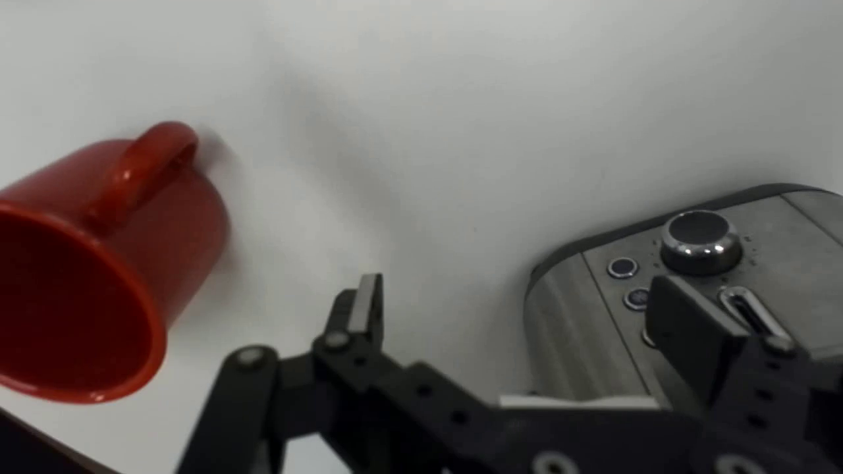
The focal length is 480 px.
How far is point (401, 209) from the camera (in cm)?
23.3
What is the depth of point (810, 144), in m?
0.206
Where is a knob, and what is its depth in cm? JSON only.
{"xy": [699, 242], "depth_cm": 17.6}
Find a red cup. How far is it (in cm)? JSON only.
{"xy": [191, 218], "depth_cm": 20.7}
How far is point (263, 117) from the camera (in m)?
0.214
